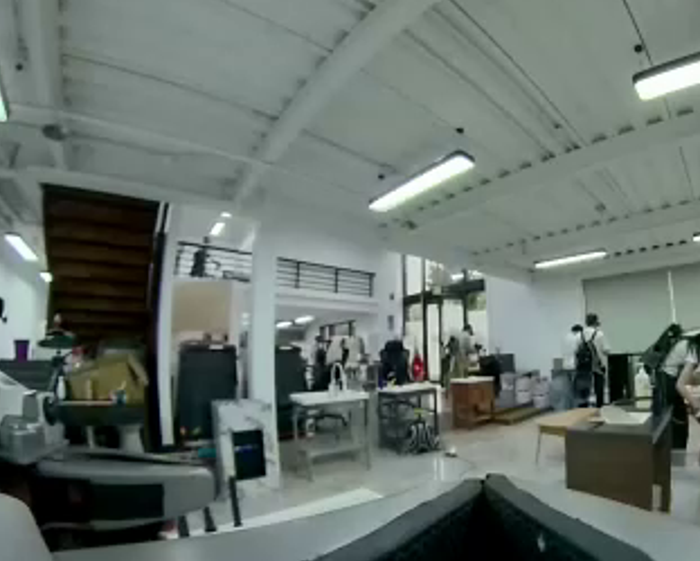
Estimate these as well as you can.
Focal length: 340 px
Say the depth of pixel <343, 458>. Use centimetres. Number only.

385.0

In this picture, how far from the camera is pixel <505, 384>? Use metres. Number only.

5.405

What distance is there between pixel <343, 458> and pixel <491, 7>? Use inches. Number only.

170.5

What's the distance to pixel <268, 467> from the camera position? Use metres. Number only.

2.944

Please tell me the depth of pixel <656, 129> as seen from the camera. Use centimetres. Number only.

178.2

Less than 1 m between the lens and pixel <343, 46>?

No.

